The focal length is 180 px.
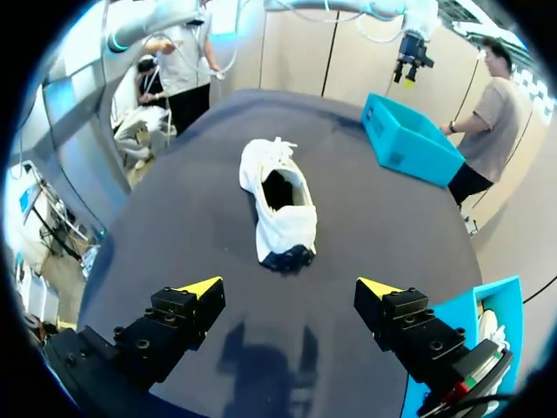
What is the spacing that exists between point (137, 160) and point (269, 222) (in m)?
2.148

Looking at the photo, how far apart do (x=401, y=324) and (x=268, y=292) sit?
0.730 feet

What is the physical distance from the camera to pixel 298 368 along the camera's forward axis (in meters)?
0.186

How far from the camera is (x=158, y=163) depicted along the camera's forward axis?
0.400 metres

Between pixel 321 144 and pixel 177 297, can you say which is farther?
pixel 321 144

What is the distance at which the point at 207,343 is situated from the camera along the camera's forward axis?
192mm

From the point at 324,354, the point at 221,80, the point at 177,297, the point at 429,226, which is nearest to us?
the point at 177,297

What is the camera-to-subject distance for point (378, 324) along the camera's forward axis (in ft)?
0.248

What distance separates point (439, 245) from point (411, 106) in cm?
178.2

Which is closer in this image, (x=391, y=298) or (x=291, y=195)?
(x=391, y=298)

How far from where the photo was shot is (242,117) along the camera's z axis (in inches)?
22.84

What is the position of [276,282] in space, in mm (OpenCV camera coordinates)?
(-22, 103, 264)

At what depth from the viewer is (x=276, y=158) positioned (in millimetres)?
266

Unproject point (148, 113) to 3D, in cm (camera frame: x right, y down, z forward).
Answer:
(-142.8, -101.1, 121.3)

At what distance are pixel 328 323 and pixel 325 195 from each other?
0.827 ft

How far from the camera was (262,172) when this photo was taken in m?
0.251

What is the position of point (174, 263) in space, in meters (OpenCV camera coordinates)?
(-0.195, 0.082, 0.256)

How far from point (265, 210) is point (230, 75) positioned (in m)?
2.184

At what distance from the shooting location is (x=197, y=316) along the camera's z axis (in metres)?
0.076

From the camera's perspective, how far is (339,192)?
0.394 m

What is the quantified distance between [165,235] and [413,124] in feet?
3.289

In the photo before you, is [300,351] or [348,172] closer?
[300,351]

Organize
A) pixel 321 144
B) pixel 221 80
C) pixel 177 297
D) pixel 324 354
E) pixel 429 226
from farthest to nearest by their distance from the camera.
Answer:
pixel 221 80 > pixel 321 144 > pixel 429 226 > pixel 324 354 > pixel 177 297
